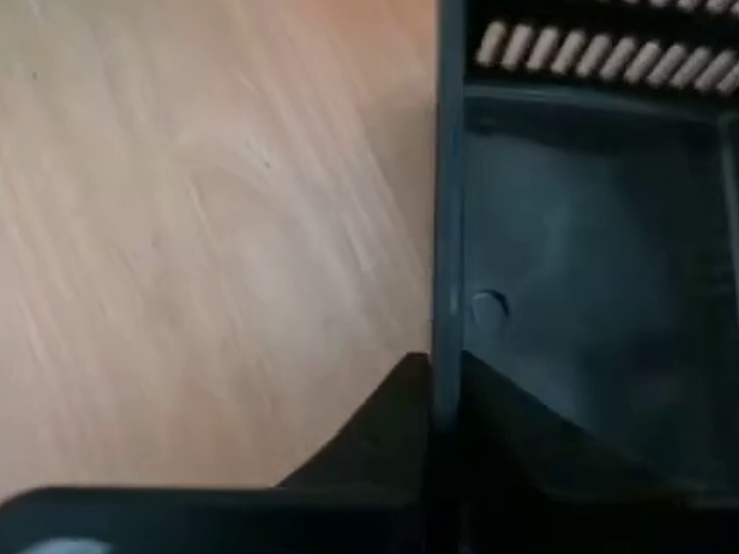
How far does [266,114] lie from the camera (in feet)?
0.468

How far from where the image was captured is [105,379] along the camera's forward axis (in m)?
0.126

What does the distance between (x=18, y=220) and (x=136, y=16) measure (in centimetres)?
6.0

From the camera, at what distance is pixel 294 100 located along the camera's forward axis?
0.473 ft

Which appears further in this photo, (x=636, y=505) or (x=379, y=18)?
(x=379, y=18)

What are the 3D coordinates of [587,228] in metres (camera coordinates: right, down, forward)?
(0.056, -0.012, 0.142)

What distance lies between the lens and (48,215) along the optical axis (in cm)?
13.2

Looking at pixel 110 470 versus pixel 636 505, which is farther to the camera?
pixel 110 470

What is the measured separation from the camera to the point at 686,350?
0.455 ft

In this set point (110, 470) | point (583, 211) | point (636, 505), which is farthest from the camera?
point (583, 211)

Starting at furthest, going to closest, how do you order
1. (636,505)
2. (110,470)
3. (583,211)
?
(583,211) > (110,470) > (636,505)

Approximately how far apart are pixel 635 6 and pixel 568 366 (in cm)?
8.4

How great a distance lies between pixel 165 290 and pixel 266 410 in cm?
3.7

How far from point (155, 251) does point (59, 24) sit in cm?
6.5

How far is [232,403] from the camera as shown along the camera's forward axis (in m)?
0.128

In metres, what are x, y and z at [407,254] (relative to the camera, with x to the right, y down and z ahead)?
(0.009, -0.006, 0.139)

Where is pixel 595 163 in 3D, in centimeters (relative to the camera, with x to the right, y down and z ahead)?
(6.0, -3.0, 14.5)

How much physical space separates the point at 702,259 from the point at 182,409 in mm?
135

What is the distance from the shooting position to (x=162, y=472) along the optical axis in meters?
0.124

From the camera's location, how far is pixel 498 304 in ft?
0.444

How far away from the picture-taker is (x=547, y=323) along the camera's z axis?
0.136 metres

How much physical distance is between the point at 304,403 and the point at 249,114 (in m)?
0.074
